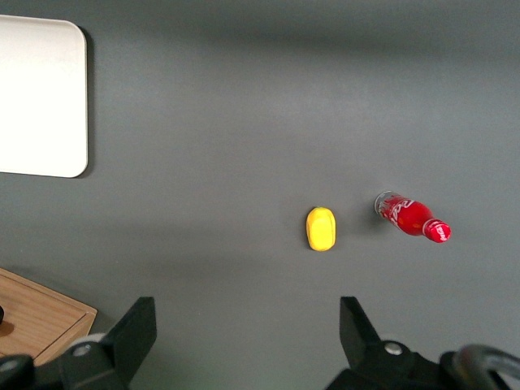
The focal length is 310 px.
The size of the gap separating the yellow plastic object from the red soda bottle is 7 centimeters.
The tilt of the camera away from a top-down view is 10 degrees.
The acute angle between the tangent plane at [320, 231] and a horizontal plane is 3 degrees.
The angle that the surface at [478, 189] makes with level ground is 0 degrees.
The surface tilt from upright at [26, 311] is 0 degrees.
